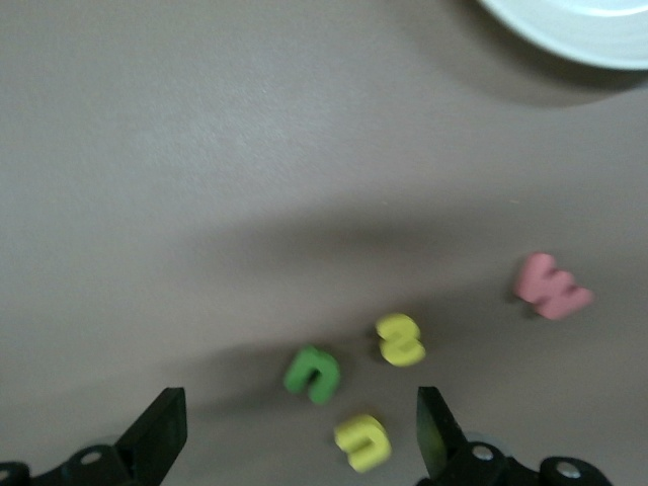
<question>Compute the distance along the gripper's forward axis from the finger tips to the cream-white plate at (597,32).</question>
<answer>17 mm</answer>
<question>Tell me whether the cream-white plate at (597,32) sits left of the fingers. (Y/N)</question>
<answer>N</answer>
